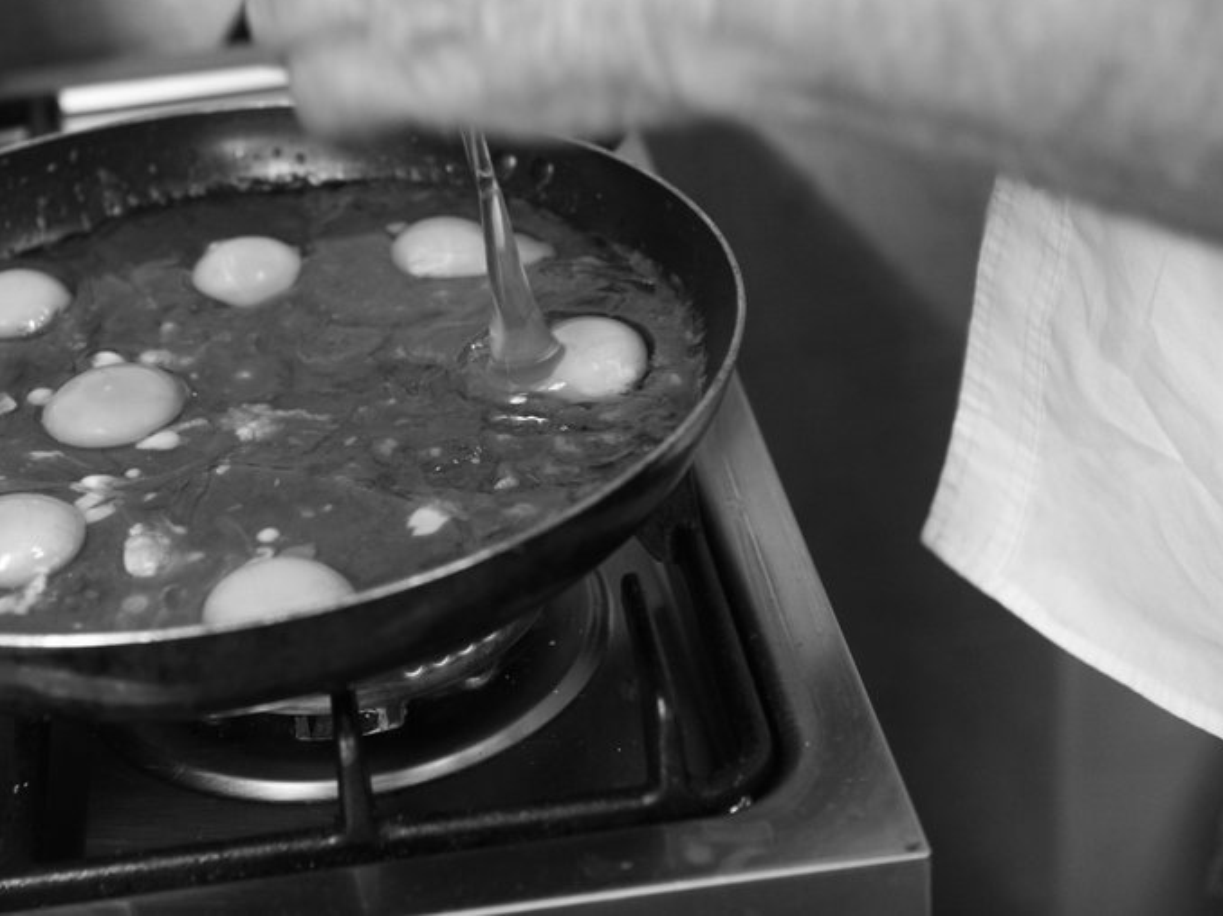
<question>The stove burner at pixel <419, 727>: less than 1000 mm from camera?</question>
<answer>Yes</answer>
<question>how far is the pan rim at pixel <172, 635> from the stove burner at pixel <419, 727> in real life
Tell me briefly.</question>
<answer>Around 127 mm.</answer>
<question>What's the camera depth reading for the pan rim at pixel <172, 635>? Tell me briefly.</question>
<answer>About 652 mm from the camera.</answer>
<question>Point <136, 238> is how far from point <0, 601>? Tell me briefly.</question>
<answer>approx 195 mm</answer>
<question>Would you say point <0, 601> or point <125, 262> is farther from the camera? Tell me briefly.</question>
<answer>It's point <125, 262>.</answer>
